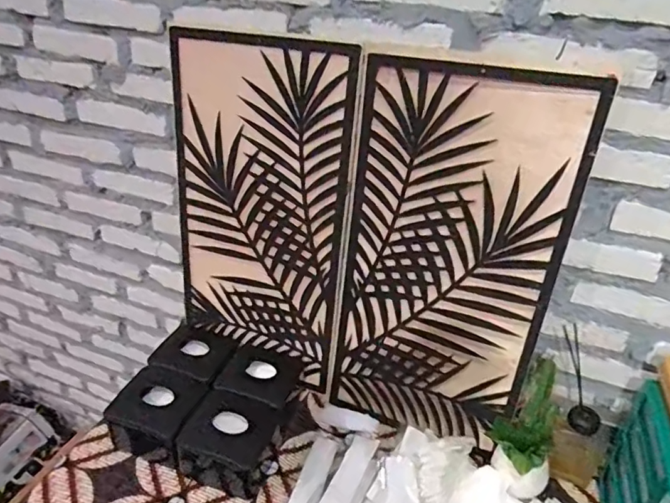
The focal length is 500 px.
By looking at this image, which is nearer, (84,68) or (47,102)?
(84,68)

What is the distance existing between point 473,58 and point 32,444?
1.539 meters

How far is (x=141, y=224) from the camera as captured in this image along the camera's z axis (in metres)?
1.015

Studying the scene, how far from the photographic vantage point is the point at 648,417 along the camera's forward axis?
68.7 centimetres

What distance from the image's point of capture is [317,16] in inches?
26.53

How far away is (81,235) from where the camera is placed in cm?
109.1

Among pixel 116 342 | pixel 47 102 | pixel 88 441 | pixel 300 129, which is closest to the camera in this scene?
pixel 300 129

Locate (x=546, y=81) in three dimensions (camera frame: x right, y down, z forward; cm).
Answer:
(25.6, -20.6, 60.8)

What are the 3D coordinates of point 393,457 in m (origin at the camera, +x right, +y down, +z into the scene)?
(0.087, 0.312, 0.755)

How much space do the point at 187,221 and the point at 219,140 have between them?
167 millimetres

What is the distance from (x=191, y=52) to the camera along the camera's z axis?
0.746 m

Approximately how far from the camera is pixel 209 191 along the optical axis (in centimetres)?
84.7

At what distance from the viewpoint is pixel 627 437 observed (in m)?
0.730

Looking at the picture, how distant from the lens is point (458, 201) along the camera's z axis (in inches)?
27.46

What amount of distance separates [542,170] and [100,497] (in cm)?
78.1

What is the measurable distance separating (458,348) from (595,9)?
48.9 centimetres

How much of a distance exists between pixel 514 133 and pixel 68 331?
1.215 metres

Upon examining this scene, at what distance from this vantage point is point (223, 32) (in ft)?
2.378

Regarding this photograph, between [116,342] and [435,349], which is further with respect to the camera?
[116,342]

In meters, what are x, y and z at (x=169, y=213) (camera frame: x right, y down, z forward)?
(-0.320, -0.073, 0.948)

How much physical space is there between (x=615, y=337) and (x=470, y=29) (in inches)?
19.21

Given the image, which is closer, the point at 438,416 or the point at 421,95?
the point at 421,95

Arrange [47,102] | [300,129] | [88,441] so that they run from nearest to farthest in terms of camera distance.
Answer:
[300,129] → [88,441] → [47,102]
